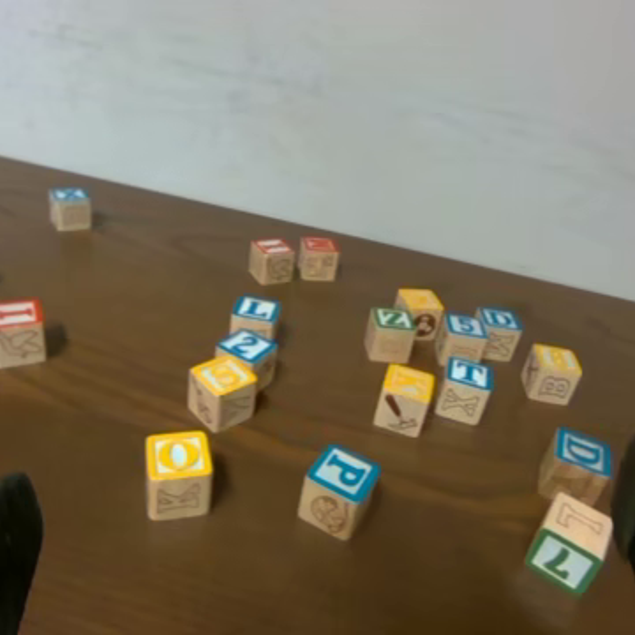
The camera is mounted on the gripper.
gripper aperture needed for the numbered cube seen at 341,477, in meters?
0.032
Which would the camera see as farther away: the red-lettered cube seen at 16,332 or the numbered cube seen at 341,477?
red-lettered cube
